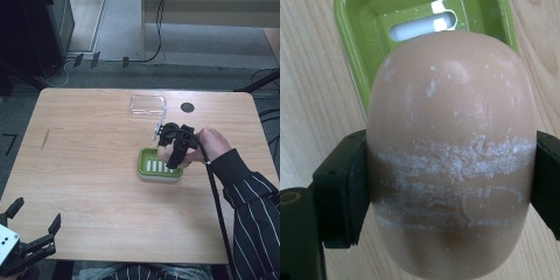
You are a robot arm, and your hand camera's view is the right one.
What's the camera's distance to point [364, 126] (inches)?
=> 6.9in
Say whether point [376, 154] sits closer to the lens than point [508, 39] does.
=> Yep
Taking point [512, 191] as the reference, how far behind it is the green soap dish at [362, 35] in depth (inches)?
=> 2.5in
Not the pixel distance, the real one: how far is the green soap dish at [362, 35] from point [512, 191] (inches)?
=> 4.4in
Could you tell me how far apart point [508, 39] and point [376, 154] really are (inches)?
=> 4.0in
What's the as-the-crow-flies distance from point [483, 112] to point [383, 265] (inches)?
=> 6.8in
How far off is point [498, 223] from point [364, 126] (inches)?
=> 4.8in
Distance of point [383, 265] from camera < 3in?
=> Nope
